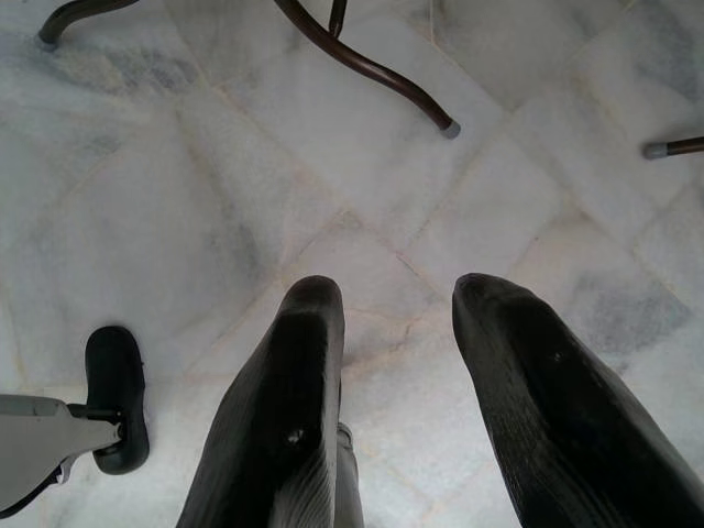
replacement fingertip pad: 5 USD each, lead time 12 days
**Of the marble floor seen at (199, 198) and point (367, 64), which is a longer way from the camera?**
The marble floor seen at (199, 198) is further.

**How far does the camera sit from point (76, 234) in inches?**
25.2 in from the camera.

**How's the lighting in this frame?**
It's fairly dim and uneven, with some brighter reflections on the lower part of the floor.

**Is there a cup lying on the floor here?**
No, no cup in view.

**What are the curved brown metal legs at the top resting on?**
They're resting on the pale marble-look floor.

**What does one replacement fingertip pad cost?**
One replacement fingertip pad costs 5 USD.

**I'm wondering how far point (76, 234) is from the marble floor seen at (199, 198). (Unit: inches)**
Straight line: 7.2 in.

